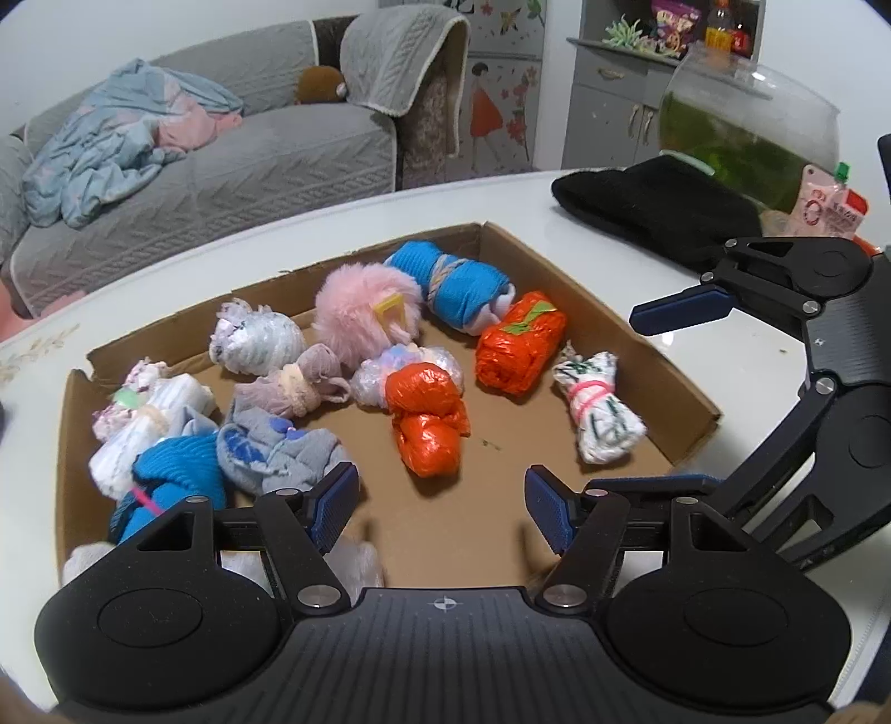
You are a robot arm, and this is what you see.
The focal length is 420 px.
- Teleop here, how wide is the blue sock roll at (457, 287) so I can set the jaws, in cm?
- That'd be about 4.0cm.
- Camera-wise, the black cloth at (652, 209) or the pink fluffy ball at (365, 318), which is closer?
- the pink fluffy ball
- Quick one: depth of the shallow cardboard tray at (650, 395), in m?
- Roughly 0.215m from the viewpoint.
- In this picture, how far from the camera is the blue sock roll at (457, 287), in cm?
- The blue sock roll at (457, 287) sits about 25.5cm away.
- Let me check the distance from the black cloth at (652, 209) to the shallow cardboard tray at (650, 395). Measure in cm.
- I'd say 25.6cm.
